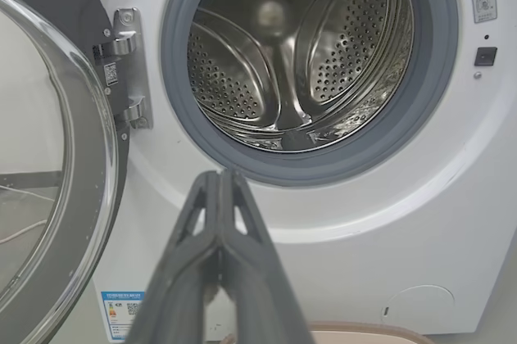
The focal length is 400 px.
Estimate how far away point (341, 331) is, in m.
0.540
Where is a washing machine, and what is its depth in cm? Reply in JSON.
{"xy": [246, 57], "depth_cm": 84.6}
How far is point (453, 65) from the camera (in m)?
0.473
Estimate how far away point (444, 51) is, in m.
0.464
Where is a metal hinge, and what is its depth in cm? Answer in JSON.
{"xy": [118, 53], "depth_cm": 43.2}
